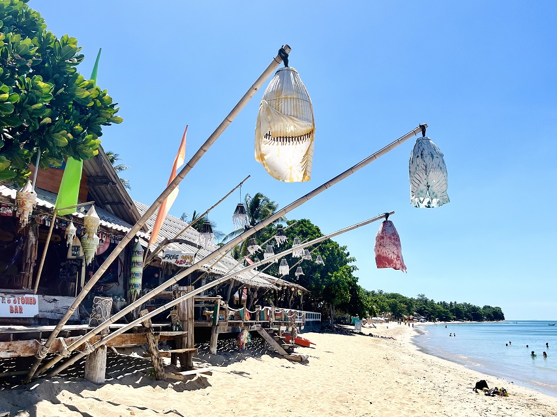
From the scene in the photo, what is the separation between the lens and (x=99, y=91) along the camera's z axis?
7.68 metres

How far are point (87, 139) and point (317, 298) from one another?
3815 centimetres

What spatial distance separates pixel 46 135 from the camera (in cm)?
677

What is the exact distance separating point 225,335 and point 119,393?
10445 millimetres

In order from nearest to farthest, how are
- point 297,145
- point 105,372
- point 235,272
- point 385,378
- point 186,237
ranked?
point 297,145
point 235,272
point 105,372
point 385,378
point 186,237

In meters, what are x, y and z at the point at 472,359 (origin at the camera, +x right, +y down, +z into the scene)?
(14.76, 11.52, 31.14)

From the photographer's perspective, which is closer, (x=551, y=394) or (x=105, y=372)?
(x=105, y=372)

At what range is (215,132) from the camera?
177 inches

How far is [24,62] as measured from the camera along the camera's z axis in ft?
22.4

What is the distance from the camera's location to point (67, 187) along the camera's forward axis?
9.07m

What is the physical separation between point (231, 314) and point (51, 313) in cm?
671

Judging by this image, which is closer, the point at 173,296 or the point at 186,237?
the point at 173,296

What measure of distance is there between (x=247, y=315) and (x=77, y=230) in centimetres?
714

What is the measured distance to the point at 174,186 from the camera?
4.82 meters

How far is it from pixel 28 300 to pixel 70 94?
4.53m

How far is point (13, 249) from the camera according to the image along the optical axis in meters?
12.4

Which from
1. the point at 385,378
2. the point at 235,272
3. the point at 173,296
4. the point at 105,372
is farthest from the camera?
the point at 385,378

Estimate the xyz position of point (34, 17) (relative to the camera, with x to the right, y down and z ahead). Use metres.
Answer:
(-4.20, -3.30, 7.41)

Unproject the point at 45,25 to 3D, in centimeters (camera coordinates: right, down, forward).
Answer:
(-408, -321, 753)

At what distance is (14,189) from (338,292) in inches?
1335

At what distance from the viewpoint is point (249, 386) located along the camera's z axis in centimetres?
1096

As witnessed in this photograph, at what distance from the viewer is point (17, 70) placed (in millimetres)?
6718

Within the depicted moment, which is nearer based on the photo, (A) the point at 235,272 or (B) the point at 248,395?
(A) the point at 235,272
